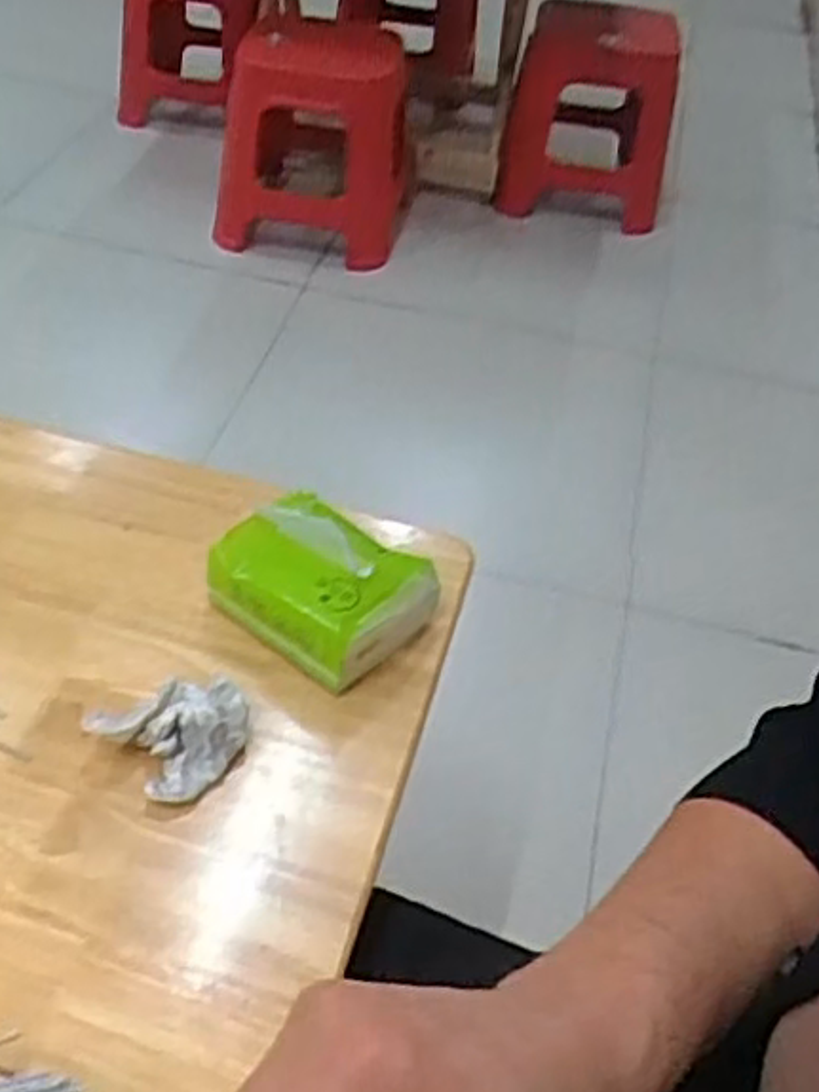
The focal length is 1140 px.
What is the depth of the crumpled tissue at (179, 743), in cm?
57.0
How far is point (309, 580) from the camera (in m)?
0.598
